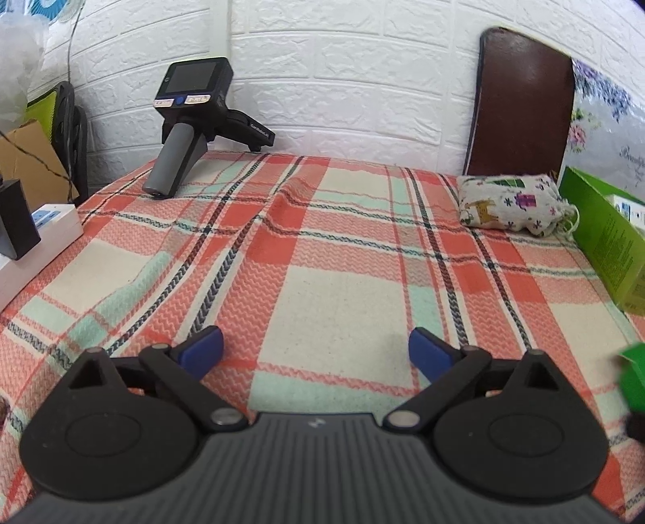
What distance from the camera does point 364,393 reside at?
0.123 metres

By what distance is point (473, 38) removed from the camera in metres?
0.290

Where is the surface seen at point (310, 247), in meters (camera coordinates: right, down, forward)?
(-0.003, -0.008, 0.211)

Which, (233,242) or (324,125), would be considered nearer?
(233,242)

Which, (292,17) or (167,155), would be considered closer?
(167,155)

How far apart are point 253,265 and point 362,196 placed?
0.144 meters

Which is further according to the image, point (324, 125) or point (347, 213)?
point (324, 125)

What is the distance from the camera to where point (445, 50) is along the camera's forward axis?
31.0 centimetres

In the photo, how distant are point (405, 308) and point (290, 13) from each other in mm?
400

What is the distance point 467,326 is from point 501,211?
0.463 feet

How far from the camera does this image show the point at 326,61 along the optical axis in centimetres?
34.8

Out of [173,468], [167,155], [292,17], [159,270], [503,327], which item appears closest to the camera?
[173,468]

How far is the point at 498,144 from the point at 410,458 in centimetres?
44.8

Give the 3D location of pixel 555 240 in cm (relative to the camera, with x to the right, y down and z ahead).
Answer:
(25.5, -1.9, 24.2)

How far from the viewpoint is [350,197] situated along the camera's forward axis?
28.4 centimetres

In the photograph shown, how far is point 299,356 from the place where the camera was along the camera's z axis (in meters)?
0.138

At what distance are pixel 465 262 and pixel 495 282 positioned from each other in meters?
0.028

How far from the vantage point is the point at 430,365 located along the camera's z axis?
0.356 feet

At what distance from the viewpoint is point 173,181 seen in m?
0.284

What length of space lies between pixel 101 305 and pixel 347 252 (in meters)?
0.168

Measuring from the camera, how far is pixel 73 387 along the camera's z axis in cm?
5.9

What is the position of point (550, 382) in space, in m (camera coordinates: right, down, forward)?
(0.069, 0.036, 0.062)

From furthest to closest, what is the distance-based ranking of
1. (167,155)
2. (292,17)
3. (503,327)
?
(292,17) → (167,155) → (503,327)
